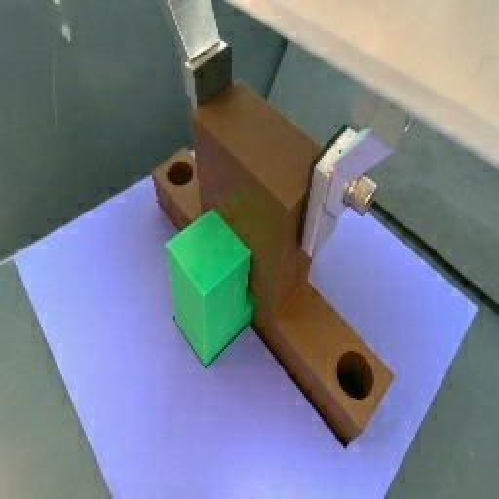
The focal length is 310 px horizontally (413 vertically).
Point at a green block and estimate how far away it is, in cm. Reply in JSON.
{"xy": [209, 264], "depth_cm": 14.6}
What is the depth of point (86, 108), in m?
0.273
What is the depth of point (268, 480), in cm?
14.9
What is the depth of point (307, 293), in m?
0.173
